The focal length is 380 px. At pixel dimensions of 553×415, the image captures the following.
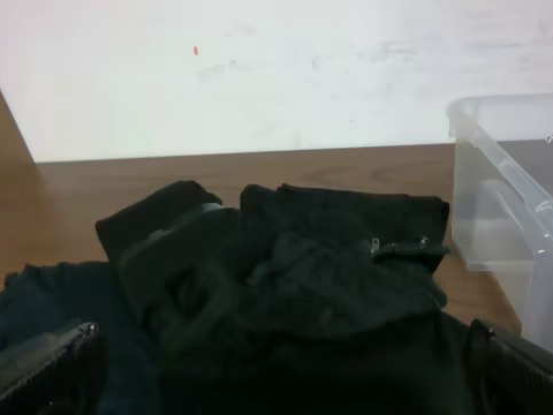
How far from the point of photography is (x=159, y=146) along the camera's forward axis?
63.9 cm

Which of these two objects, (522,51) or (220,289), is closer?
(220,289)

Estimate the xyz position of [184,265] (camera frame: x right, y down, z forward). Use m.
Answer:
(-0.077, 0.049, 0.313)

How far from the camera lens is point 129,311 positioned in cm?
30.1

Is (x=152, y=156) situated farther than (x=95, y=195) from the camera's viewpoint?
Yes

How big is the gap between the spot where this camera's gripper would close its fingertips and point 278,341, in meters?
0.126

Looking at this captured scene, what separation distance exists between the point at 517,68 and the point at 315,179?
32.2cm

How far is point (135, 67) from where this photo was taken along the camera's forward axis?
573mm

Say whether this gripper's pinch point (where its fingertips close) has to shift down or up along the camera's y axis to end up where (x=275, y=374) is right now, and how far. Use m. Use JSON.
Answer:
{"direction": "down", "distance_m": 0.061}

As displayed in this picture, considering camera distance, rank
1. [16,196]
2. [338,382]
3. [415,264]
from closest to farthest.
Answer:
[338,382] → [415,264] → [16,196]

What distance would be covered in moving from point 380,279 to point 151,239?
0.222 metres

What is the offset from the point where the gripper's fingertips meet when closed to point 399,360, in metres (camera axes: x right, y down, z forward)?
(0.070, 0.052, 0.115)

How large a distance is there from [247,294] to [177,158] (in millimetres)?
451

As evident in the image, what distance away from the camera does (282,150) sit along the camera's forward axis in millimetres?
617

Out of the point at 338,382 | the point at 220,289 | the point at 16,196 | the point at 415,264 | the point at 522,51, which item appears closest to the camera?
the point at 338,382

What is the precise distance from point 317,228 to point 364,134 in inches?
12.61

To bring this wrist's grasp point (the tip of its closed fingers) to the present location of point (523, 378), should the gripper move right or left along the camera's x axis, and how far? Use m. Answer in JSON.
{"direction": "right", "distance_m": 0.052}

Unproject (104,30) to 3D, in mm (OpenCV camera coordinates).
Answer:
(-254, -261, 549)

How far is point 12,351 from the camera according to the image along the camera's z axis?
0.268m

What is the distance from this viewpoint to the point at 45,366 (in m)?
0.072

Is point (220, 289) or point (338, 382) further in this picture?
point (220, 289)

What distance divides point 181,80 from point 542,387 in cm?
58.7

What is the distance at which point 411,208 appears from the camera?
37.4cm

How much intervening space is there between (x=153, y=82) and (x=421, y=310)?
1.700ft

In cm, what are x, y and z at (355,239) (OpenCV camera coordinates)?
(6.5, 2.6, 30.8)

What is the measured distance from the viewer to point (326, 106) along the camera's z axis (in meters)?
0.570

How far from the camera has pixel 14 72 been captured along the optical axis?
0.597 meters
